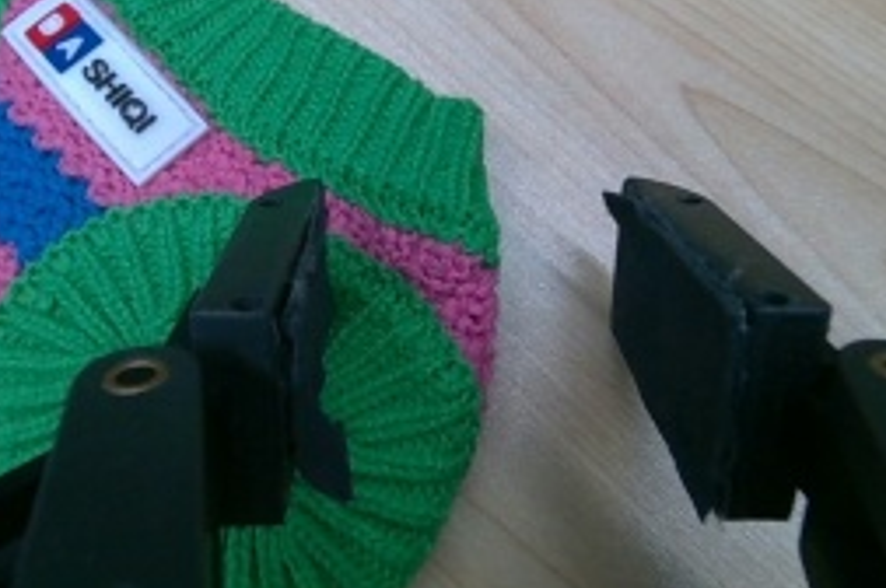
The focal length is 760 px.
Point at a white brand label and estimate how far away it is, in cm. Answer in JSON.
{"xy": [113, 89], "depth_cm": 11.5}
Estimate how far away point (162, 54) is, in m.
0.112
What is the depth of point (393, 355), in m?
0.089
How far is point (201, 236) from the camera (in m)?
0.094
